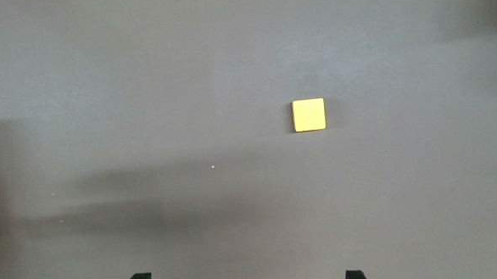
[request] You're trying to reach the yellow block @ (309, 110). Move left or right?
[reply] Right for the yellow block @ (309, 110).
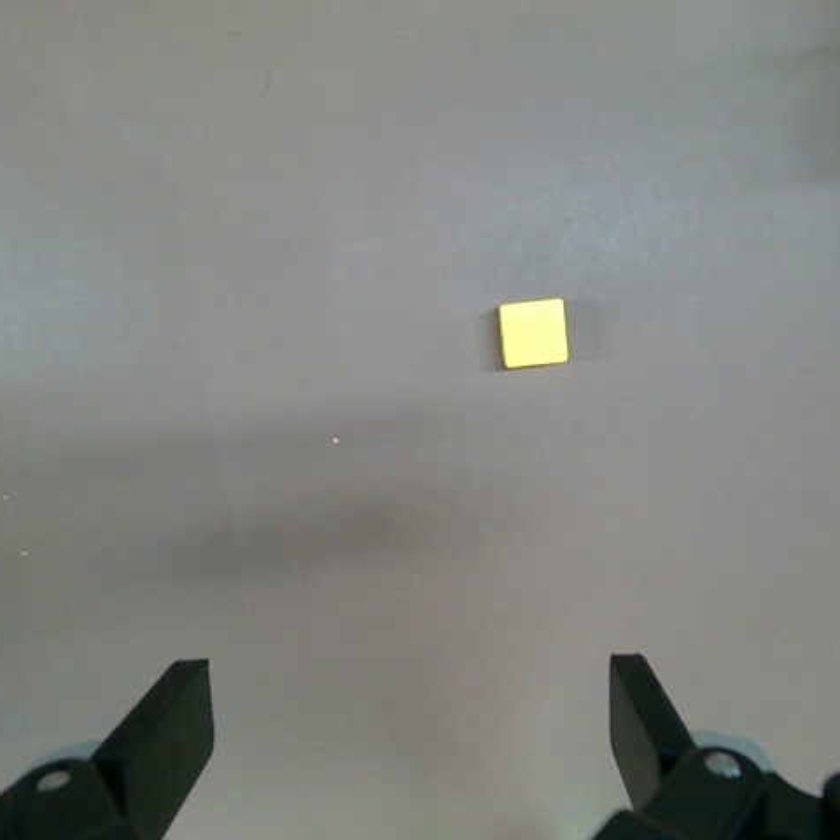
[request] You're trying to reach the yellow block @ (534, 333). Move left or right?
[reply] Right for the yellow block @ (534, 333).
